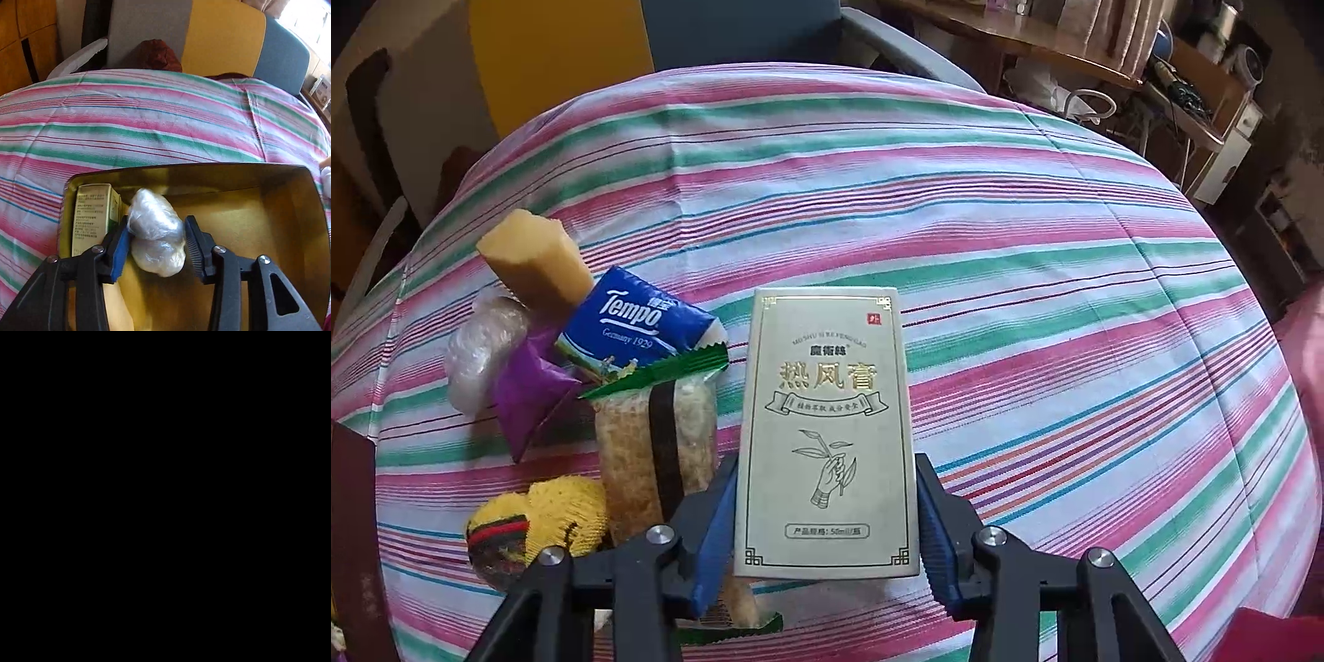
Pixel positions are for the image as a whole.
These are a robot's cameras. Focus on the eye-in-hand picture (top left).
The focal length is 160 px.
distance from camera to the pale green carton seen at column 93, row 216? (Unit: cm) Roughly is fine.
Roughly 10 centimeters from the viewpoint.
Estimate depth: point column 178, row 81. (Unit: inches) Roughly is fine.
11 inches from the camera.
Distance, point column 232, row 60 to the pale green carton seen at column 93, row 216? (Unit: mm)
They're about 853 millimeters apart.
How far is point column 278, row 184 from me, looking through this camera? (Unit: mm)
Roughly 175 millimeters from the viewpoint.
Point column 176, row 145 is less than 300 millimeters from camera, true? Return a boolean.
true
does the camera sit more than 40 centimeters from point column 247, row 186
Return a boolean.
false
